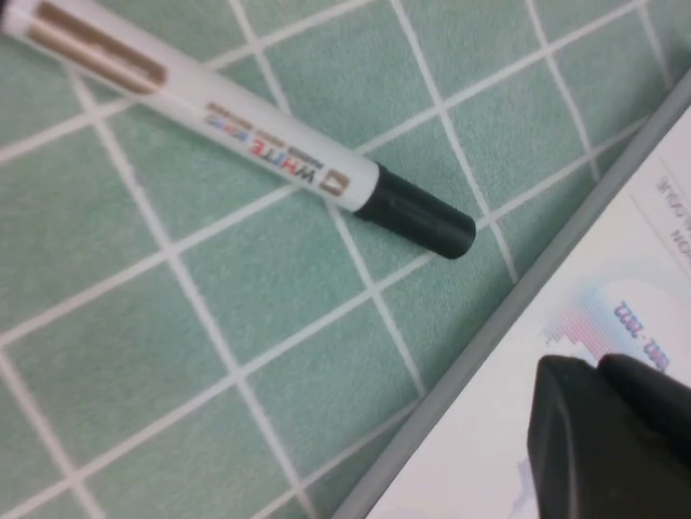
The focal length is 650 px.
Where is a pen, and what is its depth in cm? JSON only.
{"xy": [247, 151], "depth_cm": 17.3}
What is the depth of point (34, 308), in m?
0.163
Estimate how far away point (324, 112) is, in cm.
19.5
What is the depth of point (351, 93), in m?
0.198
